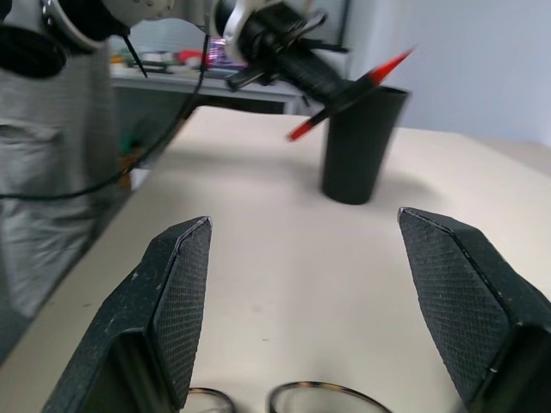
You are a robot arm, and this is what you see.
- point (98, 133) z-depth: 84.9 centimetres
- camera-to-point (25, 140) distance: 72.4 centimetres
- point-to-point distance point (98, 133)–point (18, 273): 42.2 centimetres
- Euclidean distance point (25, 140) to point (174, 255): 84.7 centimetres
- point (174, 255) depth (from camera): 7.1 centimetres
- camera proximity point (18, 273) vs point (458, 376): point (458, 376)
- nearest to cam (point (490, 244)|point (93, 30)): point (490, 244)
